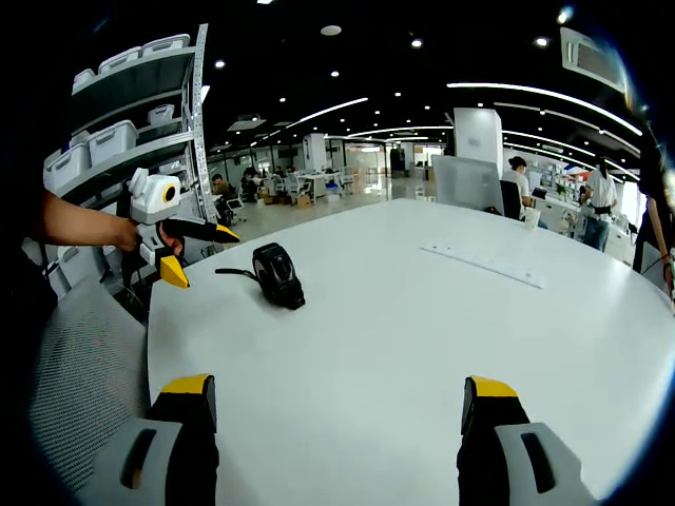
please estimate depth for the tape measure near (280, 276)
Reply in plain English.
12.6in.

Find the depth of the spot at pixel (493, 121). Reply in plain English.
The spot at pixel (493, 121) sits about 111.8in away.

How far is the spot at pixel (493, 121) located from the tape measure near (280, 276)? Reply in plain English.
Close to 191.8in.

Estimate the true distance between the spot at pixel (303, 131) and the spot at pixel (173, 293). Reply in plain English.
Around 240.4in.

